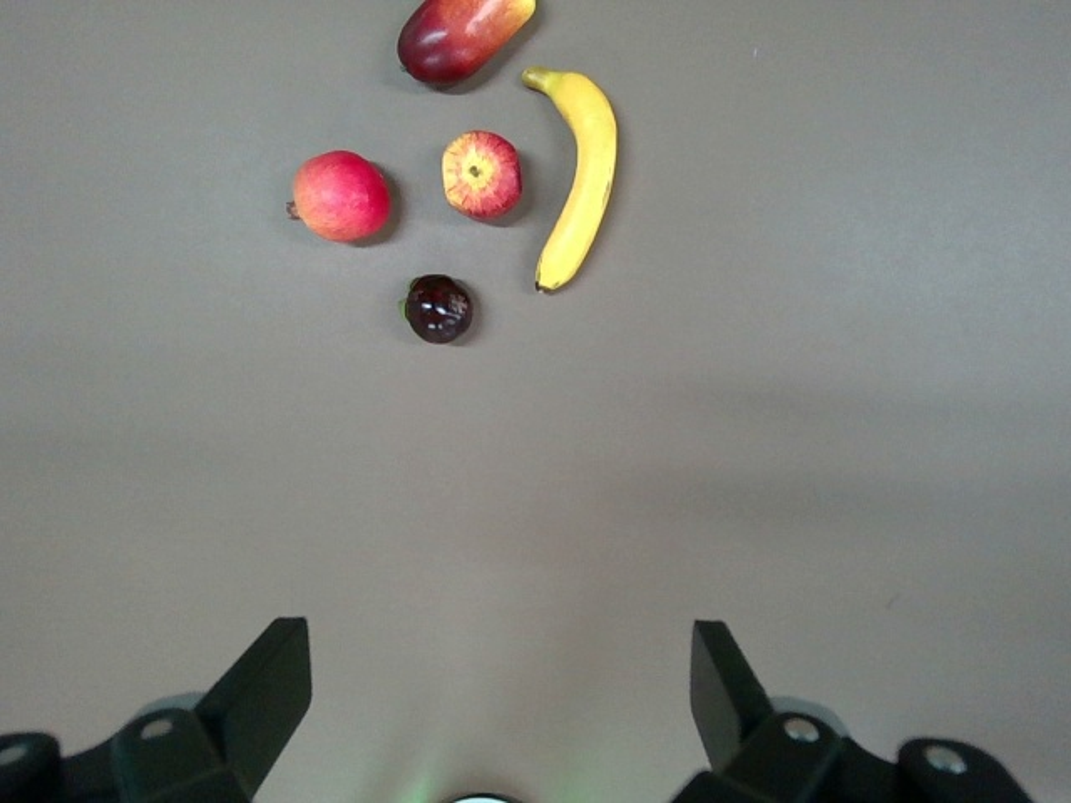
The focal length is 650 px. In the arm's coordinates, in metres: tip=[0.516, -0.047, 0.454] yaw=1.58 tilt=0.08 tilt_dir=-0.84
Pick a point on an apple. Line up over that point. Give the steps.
Apple: pixel (481, 163)
Where the gripper would land: (558, 406)
Offset right in the picture ≈ -0.057 m
Offset up in the picture ≈ 0.210 m
Picture right, in the arm's axes = (cos(yaw), sin(yaw)) = (cos(1.58), sin(1.58)) = (-0.009, 1.000)
Picture up, in the arm's axes = (-sin(yaw), cos(yaw)) = (-1.000, -0.009)
Move = offset right · picture right + offset up · picture up = -0.057 · (-0.009, 1.000) + 0.210 · (-1.000, -0.009) = (-0.209, -0.059) m
Goal = tip + move = (0.516, -0.047) + (-0.209, -0.059) = (0.307, -0.106) m
Distance to move = √((-0.209)² + (-0.059)²) = 0.217 m
Already lined up (within 0.02 m)? 0.217 ≥ 0.02, so no
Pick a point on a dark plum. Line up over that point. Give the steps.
Dark plum: pixel (437, 308)
Where the gripper would land: (558, 406)
Offset right in the picture ≈ -0.101 m
Offset up in the picture ≈ 0.094 m
Picture right, in the arm's axes = (cos(yaw), sin(yaw)) = (cos(1.58), sin(1.58)) = (-0.009, 1.000)
Picture up, in the arm's axes = (-sin(yaw), cos(yaw)) = (-1.000, -0.009)
Move = offset right · picture right + offset up · picture up = -0.101 · (-0.009, 1.000) + 0.094 · (-1.000, -0.009) = (-0.093, -0.102) m
Goal = tip + move = (0.516, -0.047) + (-0.093, -0.102) = (0.423, -0.149) m
Distance to move = √((-0.093)² + (-0.102)²) = 0.138 m
Already lined up (within 0.02 m)? 0.138 ≥ 0.02, so no
